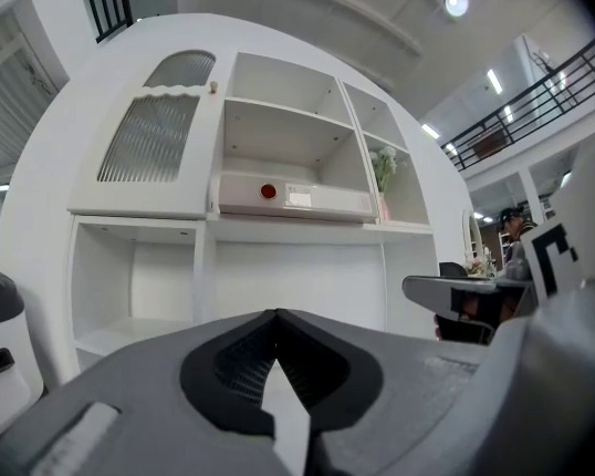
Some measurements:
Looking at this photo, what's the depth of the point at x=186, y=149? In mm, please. 250 mm
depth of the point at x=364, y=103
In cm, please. 63.0 cm
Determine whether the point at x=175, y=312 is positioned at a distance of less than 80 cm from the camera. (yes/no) yes
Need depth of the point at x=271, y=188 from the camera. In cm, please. 27.3 cm
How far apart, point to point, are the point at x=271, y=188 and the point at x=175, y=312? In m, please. 0.460 m
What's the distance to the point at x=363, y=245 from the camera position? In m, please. 0.699 m
